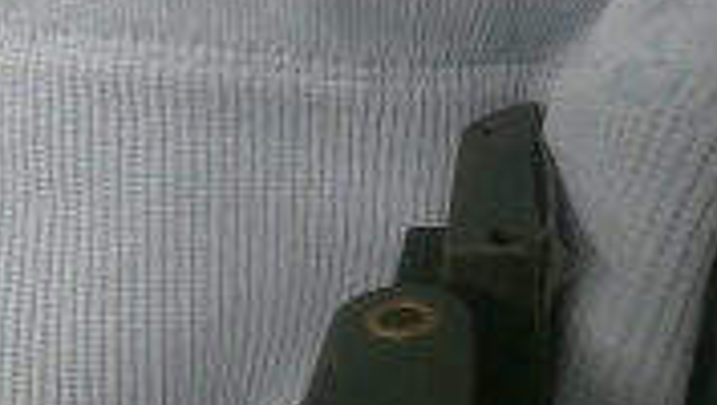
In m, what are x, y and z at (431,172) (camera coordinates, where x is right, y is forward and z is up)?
(0.010, 0.113, 0.004)

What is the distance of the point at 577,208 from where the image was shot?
0.084 meters

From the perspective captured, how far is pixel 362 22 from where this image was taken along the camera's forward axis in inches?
4.46

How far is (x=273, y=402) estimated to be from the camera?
0.115m

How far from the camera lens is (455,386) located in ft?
0.210

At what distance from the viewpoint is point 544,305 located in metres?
0.077

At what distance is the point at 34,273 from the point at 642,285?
7.2 centimetres

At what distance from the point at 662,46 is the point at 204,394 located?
0.222ft

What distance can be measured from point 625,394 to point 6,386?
73mm

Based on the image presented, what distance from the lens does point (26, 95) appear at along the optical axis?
0.382 ft

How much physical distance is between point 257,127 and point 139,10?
0.021 m

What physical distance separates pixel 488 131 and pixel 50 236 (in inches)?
2.13

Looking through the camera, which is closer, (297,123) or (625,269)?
(625,269)

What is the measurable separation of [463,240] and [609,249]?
1.4cm

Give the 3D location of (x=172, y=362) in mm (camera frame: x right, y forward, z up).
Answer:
(-21, 111, -19)

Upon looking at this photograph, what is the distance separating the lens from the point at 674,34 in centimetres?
8.6

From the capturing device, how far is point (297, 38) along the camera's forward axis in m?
0.114

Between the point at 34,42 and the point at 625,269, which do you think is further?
the point at 34,42

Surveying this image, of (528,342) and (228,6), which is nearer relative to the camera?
(528,342)

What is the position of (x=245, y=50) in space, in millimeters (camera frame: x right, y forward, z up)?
(-14, 114, 19)

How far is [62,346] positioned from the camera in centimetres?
11.1
